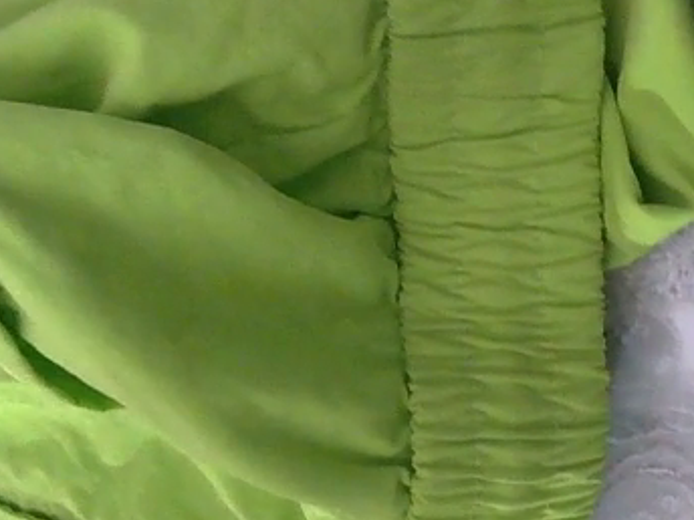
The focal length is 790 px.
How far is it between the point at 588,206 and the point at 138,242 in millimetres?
84

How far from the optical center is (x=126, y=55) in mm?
144

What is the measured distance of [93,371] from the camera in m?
0.14

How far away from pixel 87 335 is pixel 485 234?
0.242ft

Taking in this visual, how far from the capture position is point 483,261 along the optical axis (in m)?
0.15

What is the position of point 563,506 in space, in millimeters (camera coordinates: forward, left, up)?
(167, -48, -55)

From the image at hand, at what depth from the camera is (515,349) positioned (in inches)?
6.22

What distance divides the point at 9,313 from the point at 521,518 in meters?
0.11

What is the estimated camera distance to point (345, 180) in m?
0.16

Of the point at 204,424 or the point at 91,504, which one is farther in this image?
the point at 91,504

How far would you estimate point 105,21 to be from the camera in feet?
0.48

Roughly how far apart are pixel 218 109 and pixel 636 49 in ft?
0.26

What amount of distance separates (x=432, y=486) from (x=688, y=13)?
0.352 feet

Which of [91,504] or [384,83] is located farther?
[91,504]

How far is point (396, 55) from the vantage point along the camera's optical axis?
148mm

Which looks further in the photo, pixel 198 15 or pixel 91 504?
pixel 91 504

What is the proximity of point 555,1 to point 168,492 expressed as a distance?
18.5 centimetres

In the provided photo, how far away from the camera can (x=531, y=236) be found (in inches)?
6.04

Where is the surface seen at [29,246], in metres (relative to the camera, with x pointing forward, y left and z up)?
(0.138, 0.051, 0.002)

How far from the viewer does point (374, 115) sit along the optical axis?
0.502ft

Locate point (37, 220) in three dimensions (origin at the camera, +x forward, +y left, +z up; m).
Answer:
(0.139, 0.050, 0.006)
